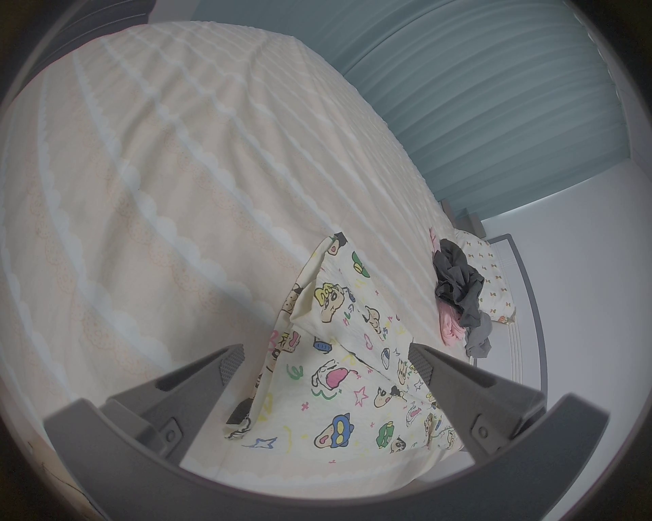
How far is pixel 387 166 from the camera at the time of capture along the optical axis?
0.530 meters

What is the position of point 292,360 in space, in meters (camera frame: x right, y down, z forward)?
(-0.027, 0.084, 0.136)

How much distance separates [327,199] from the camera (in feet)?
0.861

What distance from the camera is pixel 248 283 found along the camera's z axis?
15.2cm

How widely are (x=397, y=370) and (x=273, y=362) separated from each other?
20.4 cm

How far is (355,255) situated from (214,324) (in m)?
0.188

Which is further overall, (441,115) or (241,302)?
(441,115)

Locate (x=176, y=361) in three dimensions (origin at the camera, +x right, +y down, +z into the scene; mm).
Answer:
(-108, 73, 94)

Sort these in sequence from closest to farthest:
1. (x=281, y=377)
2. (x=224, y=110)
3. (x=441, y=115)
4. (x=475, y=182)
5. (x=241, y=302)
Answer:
(x=281, y=377), (x=241, y=302), (x=224, y=110), (x=441, y=115), (x=475, y=182)

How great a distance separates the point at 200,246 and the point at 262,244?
0.060 m

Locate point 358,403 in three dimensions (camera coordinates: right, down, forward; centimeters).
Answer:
(4.0, 16.5, 16.7)

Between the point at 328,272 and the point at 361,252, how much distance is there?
10.7cm

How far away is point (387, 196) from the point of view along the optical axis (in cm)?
42.8

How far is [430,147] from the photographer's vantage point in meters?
1.056

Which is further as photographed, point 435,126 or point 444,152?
point 444,152

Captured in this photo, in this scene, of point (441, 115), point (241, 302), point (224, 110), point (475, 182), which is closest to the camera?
point (241, 302)

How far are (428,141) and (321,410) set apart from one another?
156.1cm

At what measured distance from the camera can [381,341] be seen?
8.97 inches

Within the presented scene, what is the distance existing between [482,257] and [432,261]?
834 mm

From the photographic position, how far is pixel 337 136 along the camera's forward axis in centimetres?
34.6

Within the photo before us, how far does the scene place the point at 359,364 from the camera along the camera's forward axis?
0.180 metres

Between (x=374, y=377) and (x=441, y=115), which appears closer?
(x=374, y=377)

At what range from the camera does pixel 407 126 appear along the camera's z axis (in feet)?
3.282
